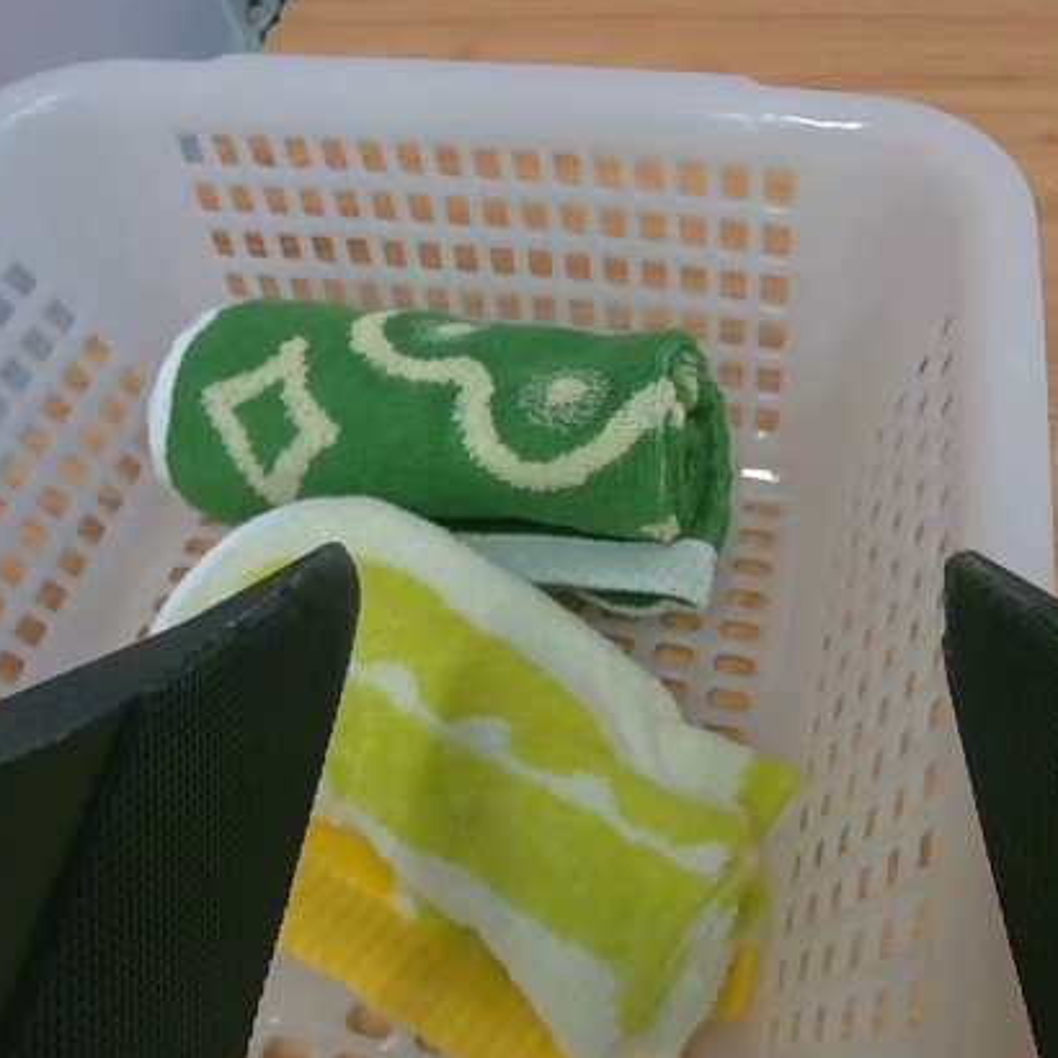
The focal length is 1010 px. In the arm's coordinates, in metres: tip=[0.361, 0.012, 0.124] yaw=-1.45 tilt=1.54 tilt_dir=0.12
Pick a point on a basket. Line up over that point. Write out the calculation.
Basket: at (837, 238)
Where the gripper would land: (687, 784)
Error right in the picture ~ 0.042 m
Error up in the picture ~ 0.110 m
Picture right, in the arm's axes = (cos(yaw), sin(yaw)) = (cos(-1.45), sin(-1.45)) = (0.121, -0.993)
Picture up, in the arm's axes = (-sin(yaw), cos(yaw)) = (0.993, 0.121)
Move = error right * picture right + error up * picture up = 0.042 * (0.121, -0.993) + 0.110 * (0.993, 0.121) = (0.114, -0.028) m
New position = tip + move = (0.361, 0.012) + (0.114, -0.028) = (0.475, -0.016) m
Length of the move = sqrt(0.114**2 + (-0.028)**2) = 0.117 m
Lined up before moving (within 0.02 m)? 0.117 >= 0.02, so no
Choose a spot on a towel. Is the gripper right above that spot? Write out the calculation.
Towel: at (568, 445)
Where the gripper would land: (687, 784)
Error right in the picture ~ -0.021 m
Error up in the picture ~ 0.064 m
Picture right, in the arm's axes = (cos(yaw), sin(yaw)) = (cos(-1.45), sin(-1.45)) = (0.121, -0.993)
Picture up, in the arm's axes = (-sin(yaw), cos(yaw)) = (0.993, 0.121)
Move = error right * picture right + error up * picture up = -0.021 * (0.121, -0.993) + 0.064 * (0.993, 0.121) = (0.061, 0.029) m
New position = tip + move = (0.361, 0.012) + (0.061, 0.029) = (0.422, 0.041) m
Length of the move = sqrt(0.061**2 + 0.029**2) = 0.068 m
Lined up (within 0.02 m)? 0.068 >= 0.02, so no
